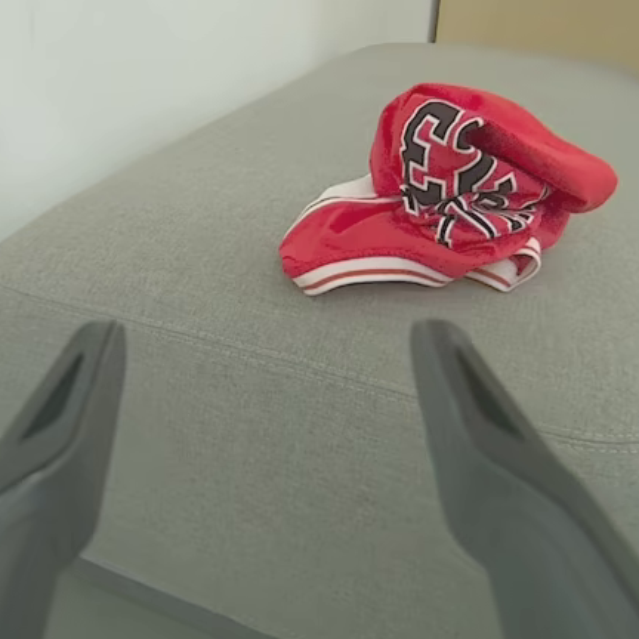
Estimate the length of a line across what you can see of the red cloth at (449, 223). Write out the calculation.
Real span ≈ 13.1 cm
Opposite edges: (369, 159), (523, 281)
Span in pixels = √((523 - 369)² + (281 - 159)²) = 196 px
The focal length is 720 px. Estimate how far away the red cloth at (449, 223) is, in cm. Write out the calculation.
Depth = focal length · real span / span in pixels = 720 · 13.1 / 196 = 48.1 cm
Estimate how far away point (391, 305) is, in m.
0.458
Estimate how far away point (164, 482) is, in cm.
48.4
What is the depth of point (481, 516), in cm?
7.9
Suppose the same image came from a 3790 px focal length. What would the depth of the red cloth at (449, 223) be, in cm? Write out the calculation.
Depth = focal length · real span / span in pixels = 3790 · 13.1 / 196 = 253.3 cm
